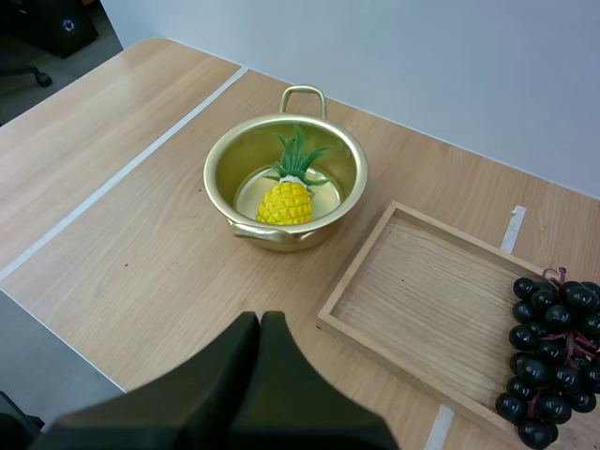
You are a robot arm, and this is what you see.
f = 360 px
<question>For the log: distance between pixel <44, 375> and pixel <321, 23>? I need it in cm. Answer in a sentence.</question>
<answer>The distance from pixel <44, 375> to pixel <321, 23> is 121.7 cm.</answer>
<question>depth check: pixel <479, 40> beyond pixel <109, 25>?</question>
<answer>no</answer>
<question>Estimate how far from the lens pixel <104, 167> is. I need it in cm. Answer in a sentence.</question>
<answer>The distance between the lens and pixel <104, 167> is 46.6 cm.</answer>
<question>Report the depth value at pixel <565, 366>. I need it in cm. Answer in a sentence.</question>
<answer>The distance from the camera to pixel <565, 366> is 27.7 cm.</answer>
